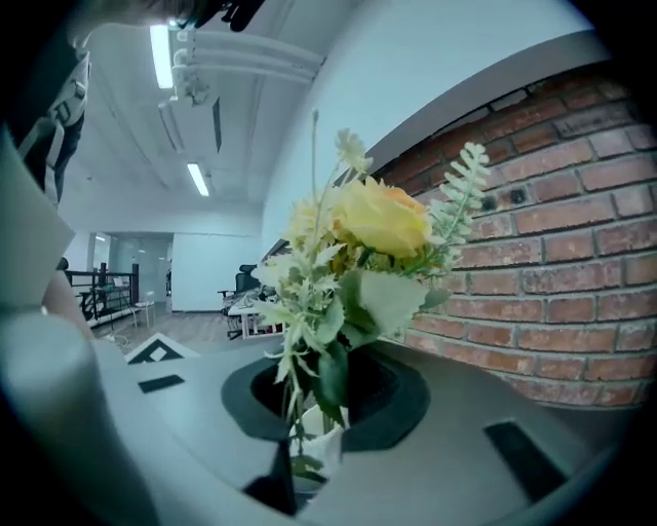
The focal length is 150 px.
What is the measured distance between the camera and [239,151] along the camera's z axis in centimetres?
213.5

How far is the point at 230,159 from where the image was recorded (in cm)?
228.7

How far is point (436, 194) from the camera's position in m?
0.36

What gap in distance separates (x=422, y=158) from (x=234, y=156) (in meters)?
3.10

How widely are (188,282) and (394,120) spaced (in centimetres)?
468.0

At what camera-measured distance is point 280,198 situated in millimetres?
1656

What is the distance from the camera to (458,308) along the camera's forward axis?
1.014 feet

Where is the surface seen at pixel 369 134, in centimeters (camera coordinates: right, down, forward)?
(12.8, -39.8, 40.8)

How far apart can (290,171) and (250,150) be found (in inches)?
61.72

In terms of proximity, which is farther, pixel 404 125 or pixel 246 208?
pixel 246 208

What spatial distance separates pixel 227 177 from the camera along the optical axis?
275.7 cm

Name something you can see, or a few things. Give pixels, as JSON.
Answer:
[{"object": "flowers", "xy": [359, 241]}]

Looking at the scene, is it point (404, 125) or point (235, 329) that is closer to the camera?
point (404, 125)

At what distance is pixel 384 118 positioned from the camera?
34.5cm

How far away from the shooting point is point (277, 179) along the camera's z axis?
1.99 metres

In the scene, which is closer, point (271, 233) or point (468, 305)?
point (468, 305)

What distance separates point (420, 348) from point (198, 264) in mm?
4536

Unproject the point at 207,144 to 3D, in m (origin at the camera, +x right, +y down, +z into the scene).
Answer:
(-1.942, -1.836, 1.756)
